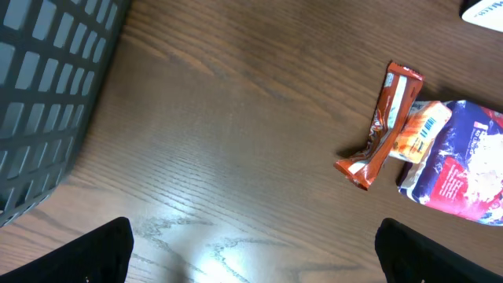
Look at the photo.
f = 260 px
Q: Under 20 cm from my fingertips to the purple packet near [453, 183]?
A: no
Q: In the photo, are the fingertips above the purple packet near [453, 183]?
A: no
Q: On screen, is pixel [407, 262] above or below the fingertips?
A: below
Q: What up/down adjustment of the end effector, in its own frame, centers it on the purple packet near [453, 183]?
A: 10.3 cm down
